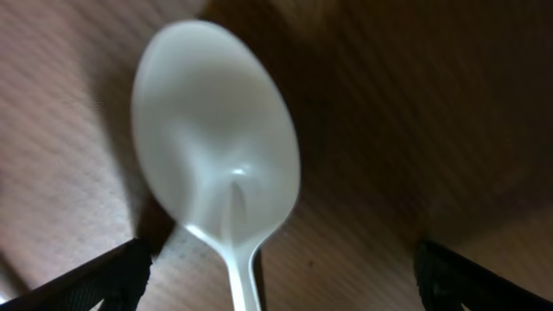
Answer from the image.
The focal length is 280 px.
Hand cam up/down from the tool axis for the spoon located at <216, 142>	Up.
the spoon located at <216, 142> lateral side vs the fingertips	Left.
